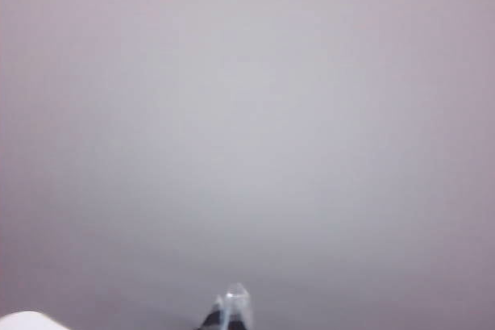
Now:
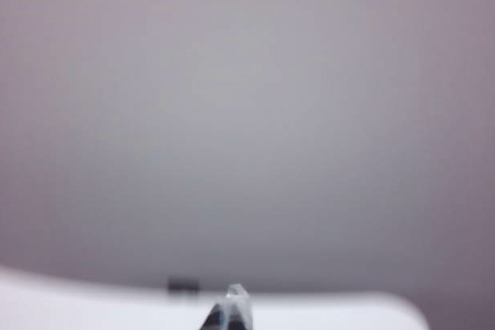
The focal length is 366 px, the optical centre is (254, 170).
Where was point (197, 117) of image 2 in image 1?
[267, 195]
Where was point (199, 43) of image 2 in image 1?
[283, 131]
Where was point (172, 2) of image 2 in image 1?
[264, 91]
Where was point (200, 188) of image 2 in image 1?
[257, 260]
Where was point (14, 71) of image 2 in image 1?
[106, 122]
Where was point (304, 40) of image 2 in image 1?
[390, 149]
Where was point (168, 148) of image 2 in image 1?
[233, 216]
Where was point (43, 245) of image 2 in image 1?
[98, 276]
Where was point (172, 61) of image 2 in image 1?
[253, 142]
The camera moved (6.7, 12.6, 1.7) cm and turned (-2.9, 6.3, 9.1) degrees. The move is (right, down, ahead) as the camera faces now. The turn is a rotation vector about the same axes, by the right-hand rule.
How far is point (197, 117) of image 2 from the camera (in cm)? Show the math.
Same point in image 1: (267, 195)
Lens distortion: small
Corrected for the turn = (267, 195) rotated by (2.9, -6.3, -9.1) degrees = (229, 177)
Disparity in y = 177 - 117 = 60 px
Pixels from centre = 177 - 170 = 7 px
Depth = (focal length × move down - pixels from centre × move ahead) / disparity = (366 × 12.6 - 7 × 1.7) / 60 = (4611.6 - 11.9) / 60 = 4599.7 / 60 = 76.7 cm
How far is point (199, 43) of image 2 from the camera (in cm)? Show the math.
Same point in image 1: (283, 131)
Lens distortion: small
Corrected for the turn = (283, 131) rotated by (2.9, -6.3, -9.1) degrees = (235, 111)
Disparity in y = 111 - 43 = 68 px
Pixels from centre = 111 - 170 = -59 px
Depth = (focal length × move down - pixels from centre × move ahead) / disparity = (366 × 12.6 - (-59) × 1.7) / 68 = (4611.6 - (-100.3)) / 68 = 4711.9 / 68 = 69.3 cm
